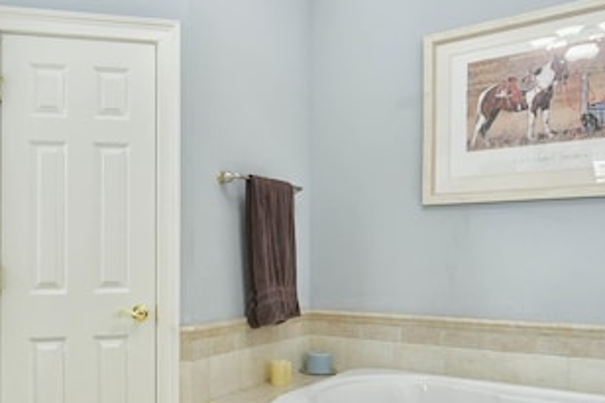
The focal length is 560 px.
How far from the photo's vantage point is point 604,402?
8.16 ft

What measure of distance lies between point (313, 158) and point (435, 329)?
1.12 meters

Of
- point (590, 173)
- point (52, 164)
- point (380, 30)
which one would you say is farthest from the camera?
point (380, 30)

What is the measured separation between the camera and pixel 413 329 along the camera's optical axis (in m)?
2.97

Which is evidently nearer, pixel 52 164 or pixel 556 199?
pixel 52 164

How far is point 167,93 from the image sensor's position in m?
2.37

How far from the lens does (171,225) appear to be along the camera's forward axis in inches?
91.5

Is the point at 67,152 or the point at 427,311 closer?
the point at 67,152

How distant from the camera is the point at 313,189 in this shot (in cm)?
330

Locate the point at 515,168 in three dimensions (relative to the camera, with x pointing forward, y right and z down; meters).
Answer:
(2.84, 0.94, -0.14)

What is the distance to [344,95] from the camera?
3255mm

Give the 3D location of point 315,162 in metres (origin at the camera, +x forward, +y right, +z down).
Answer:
(3.30, 0.04, -0.21)

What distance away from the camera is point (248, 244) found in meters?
2.67

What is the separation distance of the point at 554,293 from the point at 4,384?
2.40m

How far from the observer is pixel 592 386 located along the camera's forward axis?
8.61 feet

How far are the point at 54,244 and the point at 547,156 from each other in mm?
2190

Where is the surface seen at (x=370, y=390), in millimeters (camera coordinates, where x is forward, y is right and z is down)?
(2705, 298, 894)

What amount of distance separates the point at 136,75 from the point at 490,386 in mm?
2068

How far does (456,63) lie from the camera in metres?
2.99

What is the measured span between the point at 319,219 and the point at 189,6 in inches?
53.9

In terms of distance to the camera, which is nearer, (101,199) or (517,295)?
(101,199)

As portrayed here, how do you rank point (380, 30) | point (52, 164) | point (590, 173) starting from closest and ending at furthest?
1. point (52, 164)
2. point (590, 173)
3. point (380, 30)

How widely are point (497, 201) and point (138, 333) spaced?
5.79 feet
